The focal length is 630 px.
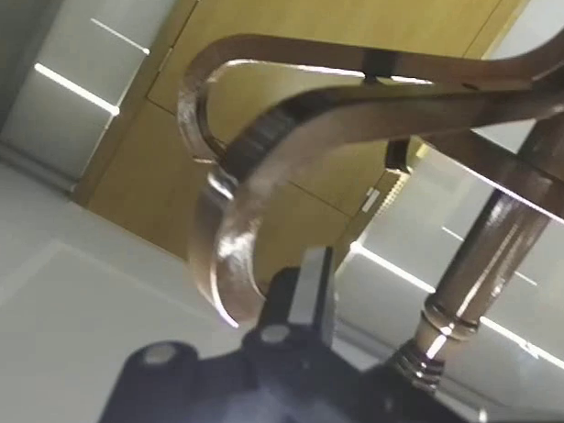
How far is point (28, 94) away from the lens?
8.401ft

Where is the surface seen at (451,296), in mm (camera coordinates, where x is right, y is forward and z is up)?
(118, 426, -60)

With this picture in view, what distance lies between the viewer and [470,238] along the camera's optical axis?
0.42 meters

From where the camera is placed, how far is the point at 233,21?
2315mm

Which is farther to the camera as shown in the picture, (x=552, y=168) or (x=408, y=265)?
(x=408, y=265)

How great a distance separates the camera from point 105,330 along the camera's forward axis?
1.33 meters

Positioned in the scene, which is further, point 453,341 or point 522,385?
point 522,385

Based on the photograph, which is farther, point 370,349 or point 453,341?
point 370,349

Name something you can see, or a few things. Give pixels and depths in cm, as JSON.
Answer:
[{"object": "brown coat stand", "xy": [511, 239], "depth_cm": 40.4}]

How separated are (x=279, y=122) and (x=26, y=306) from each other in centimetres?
118.8

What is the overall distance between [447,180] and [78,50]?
150.9 cm

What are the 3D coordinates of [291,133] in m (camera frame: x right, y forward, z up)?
(0.004, 0.209, 0.026)

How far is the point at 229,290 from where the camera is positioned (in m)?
0.23

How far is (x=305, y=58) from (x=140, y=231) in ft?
7.54

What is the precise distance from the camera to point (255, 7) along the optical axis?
90.25 inches

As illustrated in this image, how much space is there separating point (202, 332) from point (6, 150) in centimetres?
152.7

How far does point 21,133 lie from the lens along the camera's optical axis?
2.62 m

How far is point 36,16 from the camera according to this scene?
7.642 feet
